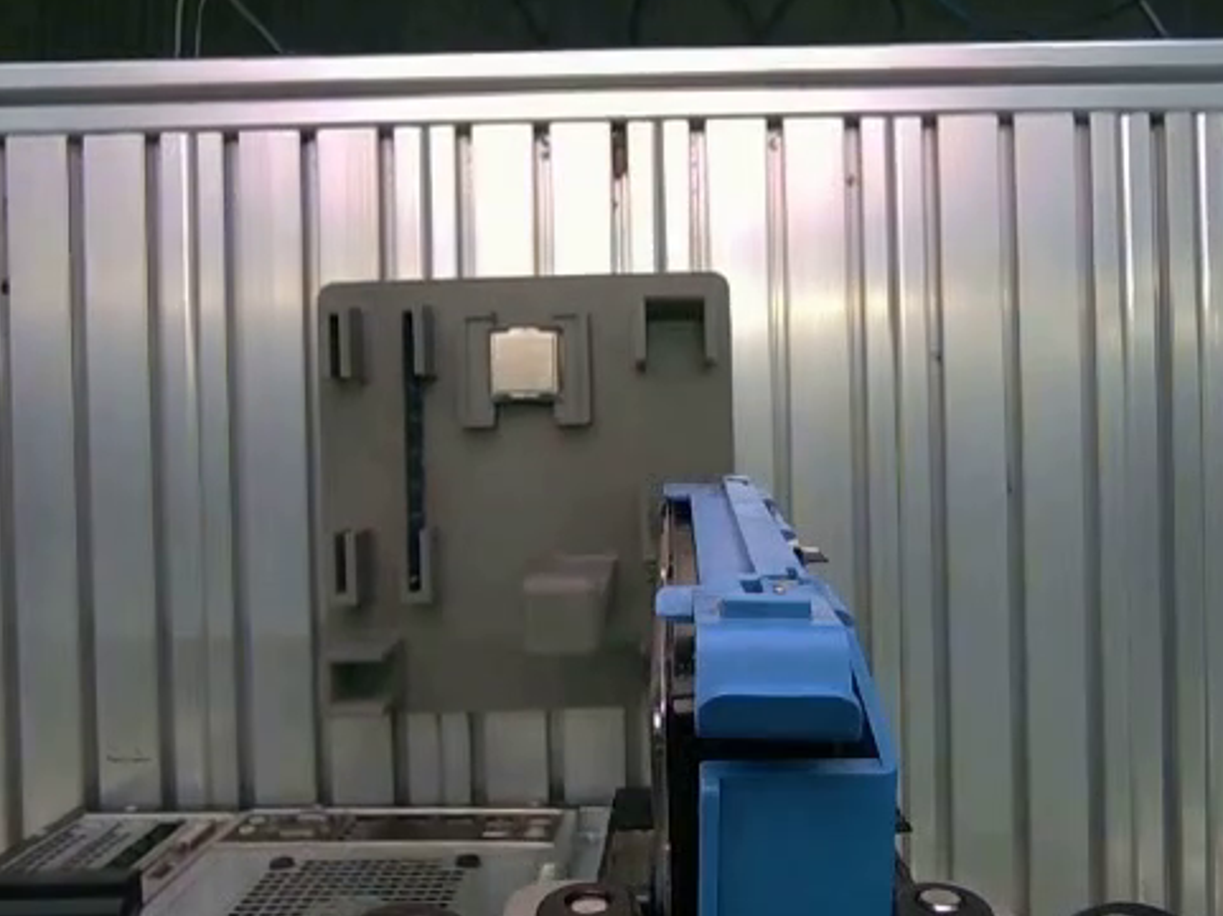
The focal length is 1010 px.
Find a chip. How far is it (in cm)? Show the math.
Position in the image: (527, 362)
Opposite edges: (525, 326), (525, 400)
Size in pixels = 400 − 326 = 74 px
Actual size ≈ 3.6 cm
Depth = focal length × actual size ÷ size in pixels = 1010 × 3.6 ÷ 74 = 49.1 cm
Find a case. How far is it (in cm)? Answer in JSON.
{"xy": [207, 894], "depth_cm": 41.2}
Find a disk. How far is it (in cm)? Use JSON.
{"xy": [769, 690], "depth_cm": 10.7}
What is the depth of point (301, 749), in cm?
51.6
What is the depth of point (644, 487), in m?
0.51
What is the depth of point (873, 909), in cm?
10.7
